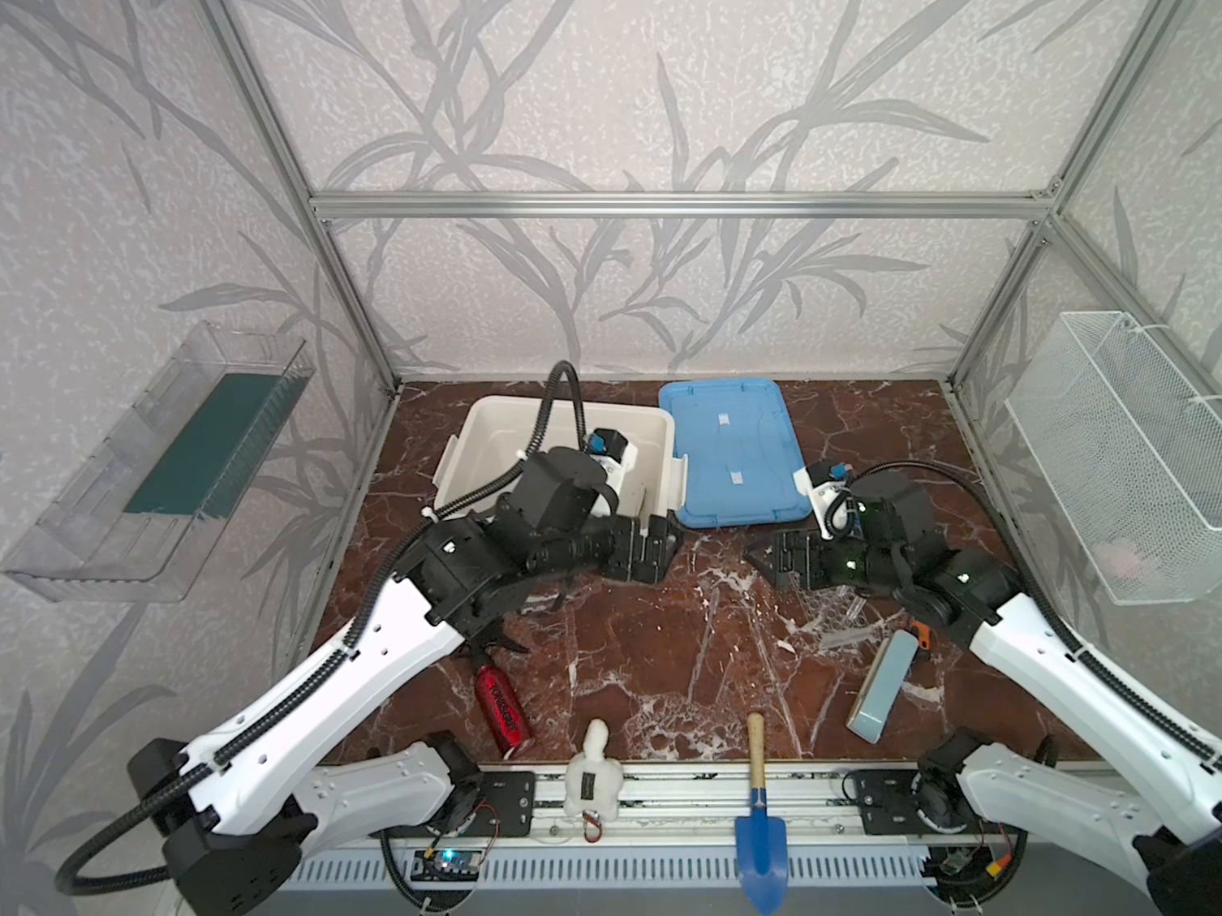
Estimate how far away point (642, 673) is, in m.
0.86
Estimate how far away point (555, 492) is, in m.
0.48
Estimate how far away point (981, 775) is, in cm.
61.8
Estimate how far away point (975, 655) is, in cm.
53.4
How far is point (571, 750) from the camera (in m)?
0.80
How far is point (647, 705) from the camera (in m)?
0.83
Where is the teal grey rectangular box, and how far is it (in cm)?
(868, 716), 78.0 cm
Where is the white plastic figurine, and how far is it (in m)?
(594, 780), 0.737 m
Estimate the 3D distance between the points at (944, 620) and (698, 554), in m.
0.49
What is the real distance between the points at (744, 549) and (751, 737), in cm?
26.7
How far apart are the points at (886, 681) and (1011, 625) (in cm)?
34.6
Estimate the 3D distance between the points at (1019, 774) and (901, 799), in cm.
20.5
